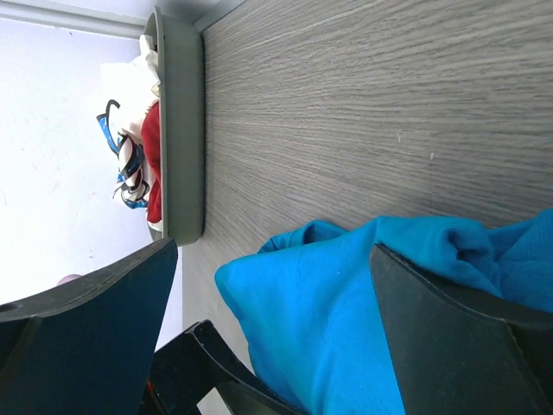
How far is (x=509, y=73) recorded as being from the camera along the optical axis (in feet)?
0.370

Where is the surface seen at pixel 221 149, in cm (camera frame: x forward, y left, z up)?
(41.1, 6.8, 7.0)

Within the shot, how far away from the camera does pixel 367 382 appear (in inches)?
6.12

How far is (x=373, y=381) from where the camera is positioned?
15.3 centimetres

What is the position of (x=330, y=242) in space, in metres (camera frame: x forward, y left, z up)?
(0.180, -0.028, -0.019)

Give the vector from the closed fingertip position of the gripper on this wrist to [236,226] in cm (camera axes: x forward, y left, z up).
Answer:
(22.6, 4.3, -0.3)

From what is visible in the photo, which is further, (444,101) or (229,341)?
(229,341)

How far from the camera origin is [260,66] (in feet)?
0.971

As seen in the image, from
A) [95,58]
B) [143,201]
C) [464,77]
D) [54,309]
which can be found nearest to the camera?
[54,309]

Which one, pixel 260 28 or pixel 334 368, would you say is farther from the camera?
pixel 260 28

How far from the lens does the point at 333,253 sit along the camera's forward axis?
0.174m

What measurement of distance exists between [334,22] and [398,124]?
0.083 meters

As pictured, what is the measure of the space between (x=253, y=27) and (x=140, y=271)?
270mm

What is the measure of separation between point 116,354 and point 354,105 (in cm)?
16.0

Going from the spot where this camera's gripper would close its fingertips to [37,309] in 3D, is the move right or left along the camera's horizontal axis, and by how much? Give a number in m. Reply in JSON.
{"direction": "left", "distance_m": 0.047}

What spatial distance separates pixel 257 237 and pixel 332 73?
0.552 feet

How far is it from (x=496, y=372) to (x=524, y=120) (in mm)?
85

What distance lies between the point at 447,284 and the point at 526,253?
0.035 meters

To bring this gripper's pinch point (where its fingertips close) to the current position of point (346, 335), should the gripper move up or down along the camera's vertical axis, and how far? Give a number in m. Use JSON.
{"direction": "down", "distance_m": 0.045}

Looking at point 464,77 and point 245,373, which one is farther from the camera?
point 245,373

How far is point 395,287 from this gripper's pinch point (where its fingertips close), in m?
0.055

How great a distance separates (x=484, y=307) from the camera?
0.074m

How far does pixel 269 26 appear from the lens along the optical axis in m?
0.276

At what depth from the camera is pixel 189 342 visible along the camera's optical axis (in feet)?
0.869

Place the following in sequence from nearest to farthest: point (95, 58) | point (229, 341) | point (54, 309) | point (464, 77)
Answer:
1. point (54, 309)
2. point (464, 77)
3. point (229, 341)
4. point (95, 58)

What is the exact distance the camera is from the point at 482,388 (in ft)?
0.228

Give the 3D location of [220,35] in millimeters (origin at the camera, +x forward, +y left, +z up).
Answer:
(393, 67, 200)
